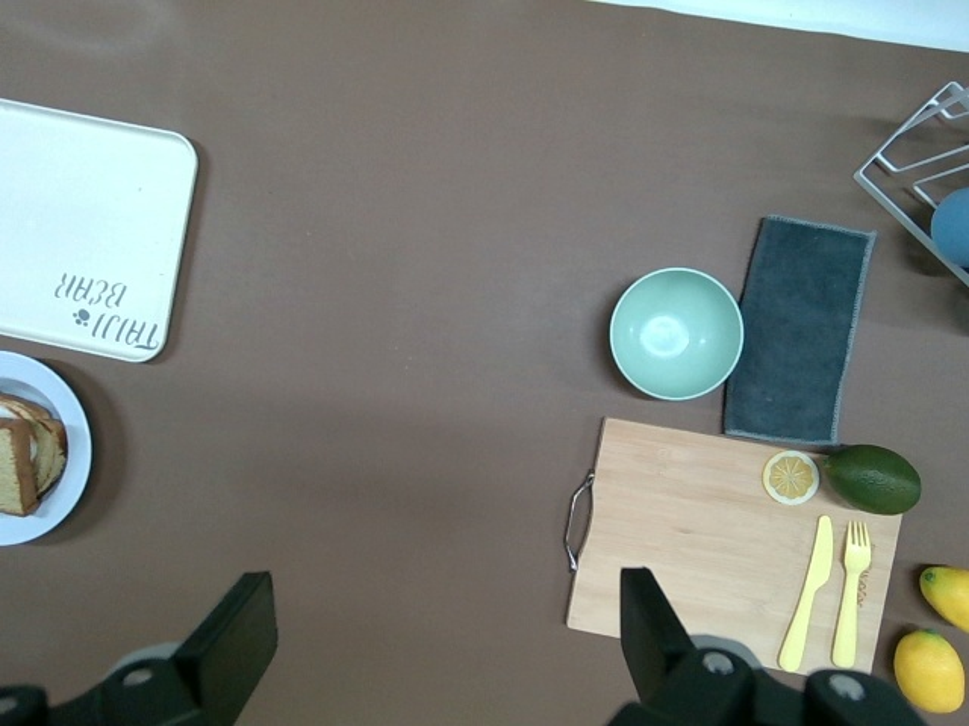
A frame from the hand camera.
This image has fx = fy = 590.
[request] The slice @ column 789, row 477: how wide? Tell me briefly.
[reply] 5.9 centimetres or so.
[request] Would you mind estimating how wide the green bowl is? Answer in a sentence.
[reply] I'd estimate 13.1 centimetres.
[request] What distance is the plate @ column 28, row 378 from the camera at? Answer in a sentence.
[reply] It's roughly 64.7 centimetres from the lens.
